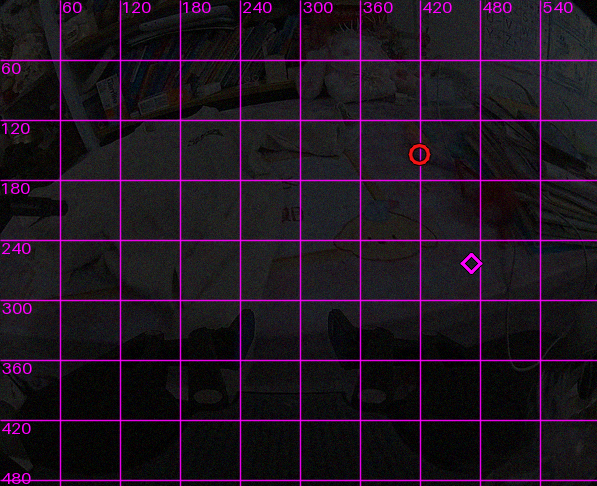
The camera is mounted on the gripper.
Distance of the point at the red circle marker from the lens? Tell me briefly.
Somewhere near 34.7 cm.
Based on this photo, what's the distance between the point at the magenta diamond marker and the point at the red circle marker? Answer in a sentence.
My estimate is 19.3 cm.
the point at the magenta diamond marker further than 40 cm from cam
no
